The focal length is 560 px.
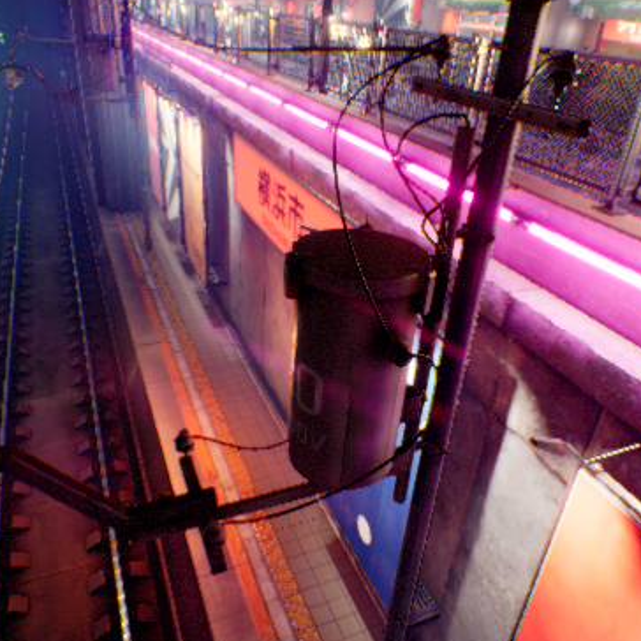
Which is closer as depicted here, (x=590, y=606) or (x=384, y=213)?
(x=590, y=606)

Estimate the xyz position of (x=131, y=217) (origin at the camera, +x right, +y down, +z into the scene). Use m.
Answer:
(-8.13, -4.42, 25.26)

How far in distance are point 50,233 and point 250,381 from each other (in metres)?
16.4

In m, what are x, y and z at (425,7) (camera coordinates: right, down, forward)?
(4.54, -13.26, 24.35)

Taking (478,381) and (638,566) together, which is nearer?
(638,566)

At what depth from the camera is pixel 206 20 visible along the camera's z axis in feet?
173

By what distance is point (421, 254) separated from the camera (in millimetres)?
3491

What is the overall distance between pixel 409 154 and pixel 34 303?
17.0 m

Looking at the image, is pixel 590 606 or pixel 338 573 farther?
pixel 338 573

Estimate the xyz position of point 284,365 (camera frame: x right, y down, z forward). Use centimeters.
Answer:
(-78, 104, 1281)

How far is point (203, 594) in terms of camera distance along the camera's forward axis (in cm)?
926

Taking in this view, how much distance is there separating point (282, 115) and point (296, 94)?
903mm

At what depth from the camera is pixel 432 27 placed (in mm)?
24040

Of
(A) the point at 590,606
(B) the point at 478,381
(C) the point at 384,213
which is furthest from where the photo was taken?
(C) the point at 384,213

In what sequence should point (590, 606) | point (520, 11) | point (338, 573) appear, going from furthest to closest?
point (338, 573) → point (590, 606) → point (520, 11)

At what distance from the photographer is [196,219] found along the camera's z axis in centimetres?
1653

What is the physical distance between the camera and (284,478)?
11688 millimetres

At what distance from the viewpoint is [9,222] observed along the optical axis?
1069 inches

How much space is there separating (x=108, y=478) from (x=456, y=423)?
8.98 metres

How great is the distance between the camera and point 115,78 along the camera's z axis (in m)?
18.9

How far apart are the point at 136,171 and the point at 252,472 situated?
703 inches

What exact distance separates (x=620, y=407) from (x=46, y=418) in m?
14.3

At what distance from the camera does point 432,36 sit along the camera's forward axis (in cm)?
759
